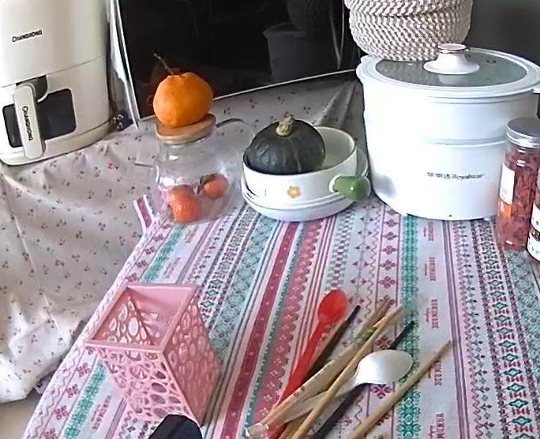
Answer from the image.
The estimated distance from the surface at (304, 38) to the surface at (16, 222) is 56.7 centimetres.
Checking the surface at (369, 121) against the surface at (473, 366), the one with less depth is the surface at (473, 366).
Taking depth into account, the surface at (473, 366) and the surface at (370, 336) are 9.8 centimetres apart.
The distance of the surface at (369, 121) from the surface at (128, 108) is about 44.0 centimetres.
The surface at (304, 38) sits 74.9 centimetres from the camera.
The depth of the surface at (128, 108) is 81.3 centimetres.
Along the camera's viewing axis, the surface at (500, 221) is 50.8 centimetres out.
